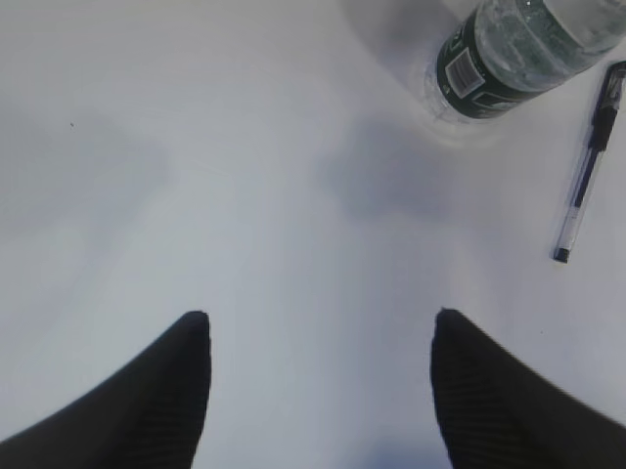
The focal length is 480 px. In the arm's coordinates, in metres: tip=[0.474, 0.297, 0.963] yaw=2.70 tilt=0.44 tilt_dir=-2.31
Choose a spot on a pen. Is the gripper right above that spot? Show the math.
Pen: at (607, 107)
Where the gripper would land: (277, 283)
Gap right in the image ≈ 0.225 m
Gap up in the image ≈ 0.122 m
Image right, in the arm's axes = (cos(yaw), sin(yaw)) = (cos(2.70), sin(2.70)) = (-0.904, 0.427)
Image up, in the arm's axes = (-sin(yaw), cos(yaw)) = (-0.427, -0.904)
Move = gap right × image right + gap up × image up = 0.225 × (-0.904, 0.427) + 0.122 × (-0.427, -0.904) = (-0.255, -0.014) m
Target = tip + move = (0.474, 0.297) + (-0.255, -0.014) = (0.219, 0.283) m
Length of the move = √((-0.255)² + (-0.014)²) = 0.255 m
Lined up (within 0.02 m)? 0.255 ≥ 0.02, so no
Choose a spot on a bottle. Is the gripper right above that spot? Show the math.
Bottle: at (515, 49)
Where the gripper would land: (277, 283)
Gap right in the image ≈ 0.102 m
Gap up in the image ≈ 0.117 m
Image right, in the arm's axes = (cos(yaw), sin(yaw)) = (cos(2.70), sin(2.70)) = (-0.904, 0.427)
Image up, in the arm's axes = (-sin(yaw), cos(yaw)) = (-0.427, -0.904)
Move = gap right × image right + gap up × image up = 0.102 × (-0.904, 0.427) + 0.117 × (-0.427, -0.904) = (-0.142, -0.062) m
Target = tip + move = (0.474, 0.297) + (-0.142, -0.062) = (0.332, 0.235) m
Length of the move = √((-0.142)² + (-0.062)²) = 0.155 m
Lined up (within 0.02 m)? 0.155 ≥ 0.02, so no
